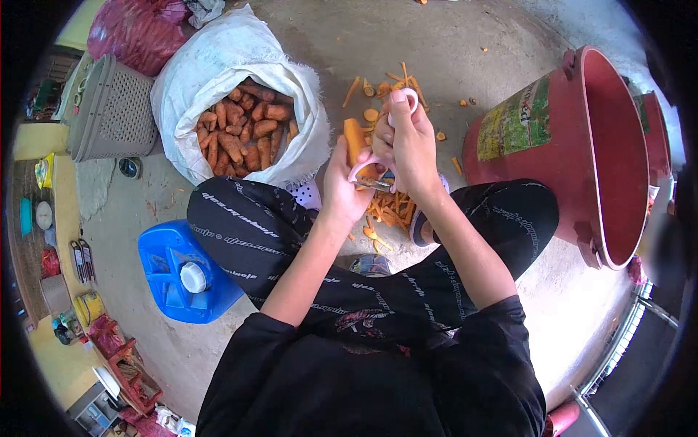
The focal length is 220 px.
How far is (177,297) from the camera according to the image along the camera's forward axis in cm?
42.1

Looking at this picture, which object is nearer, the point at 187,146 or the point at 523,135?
the point at 523,135

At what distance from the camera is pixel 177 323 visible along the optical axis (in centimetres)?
81.8

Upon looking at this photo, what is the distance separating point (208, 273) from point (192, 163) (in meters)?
0.334

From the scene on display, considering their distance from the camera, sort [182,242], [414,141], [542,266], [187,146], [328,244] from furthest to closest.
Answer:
[542,266], [187,146], [182,242], [328,244], [414,141]

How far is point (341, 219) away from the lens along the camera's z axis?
11.76 inches

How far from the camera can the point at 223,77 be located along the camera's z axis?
428mm

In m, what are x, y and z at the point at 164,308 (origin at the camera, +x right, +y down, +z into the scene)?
(-0.529, 0.253, 0.433)

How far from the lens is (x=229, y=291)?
1.621 ft

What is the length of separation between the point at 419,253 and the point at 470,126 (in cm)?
46.5

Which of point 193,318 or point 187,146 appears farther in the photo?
point 187,146

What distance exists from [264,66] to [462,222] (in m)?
0.586

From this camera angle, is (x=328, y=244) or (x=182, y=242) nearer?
(x=328, y=244)

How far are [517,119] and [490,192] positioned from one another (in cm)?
18.1

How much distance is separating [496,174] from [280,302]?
53.8 centimetres

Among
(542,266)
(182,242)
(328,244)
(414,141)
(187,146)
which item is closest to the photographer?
(414,141)

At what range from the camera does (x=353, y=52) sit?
2.051ft

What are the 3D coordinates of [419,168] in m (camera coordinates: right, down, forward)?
(0.076, -0.055, 0.231)

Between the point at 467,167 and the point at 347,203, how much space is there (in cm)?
51.9

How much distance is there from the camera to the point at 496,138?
1.404 feet

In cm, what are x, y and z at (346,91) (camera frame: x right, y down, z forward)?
(-1.3, -42.1, 65.4)

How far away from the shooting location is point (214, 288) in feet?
1.481

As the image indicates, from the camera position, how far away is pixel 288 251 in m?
0.352
